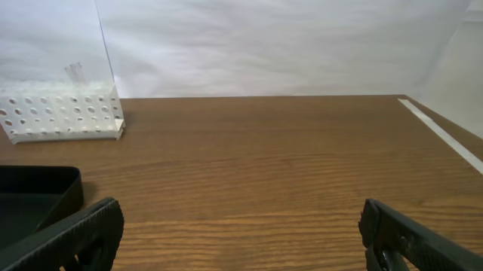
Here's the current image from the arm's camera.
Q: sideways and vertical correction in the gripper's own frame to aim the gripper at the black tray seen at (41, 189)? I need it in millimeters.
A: Left: 267 millimeters, down: 140 millimeters
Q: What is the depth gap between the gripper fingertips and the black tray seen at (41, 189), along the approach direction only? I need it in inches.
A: ~6.9 inches
